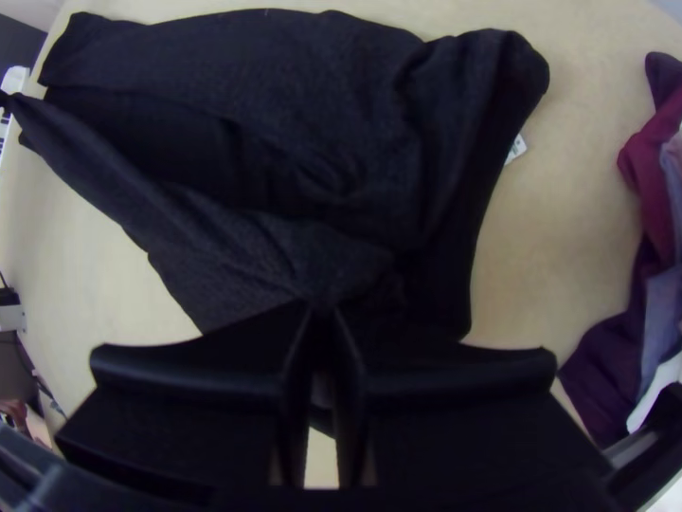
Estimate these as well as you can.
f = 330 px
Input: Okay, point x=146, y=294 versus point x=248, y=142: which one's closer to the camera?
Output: point x=248, y=142
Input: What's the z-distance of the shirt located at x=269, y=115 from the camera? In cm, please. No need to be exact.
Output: 18
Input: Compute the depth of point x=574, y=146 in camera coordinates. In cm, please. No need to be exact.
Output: 15
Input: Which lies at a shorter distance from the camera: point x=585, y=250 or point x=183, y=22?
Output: point x=585, y=250
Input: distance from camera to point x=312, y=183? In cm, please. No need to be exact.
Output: 18
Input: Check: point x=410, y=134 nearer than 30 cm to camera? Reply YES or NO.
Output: YES
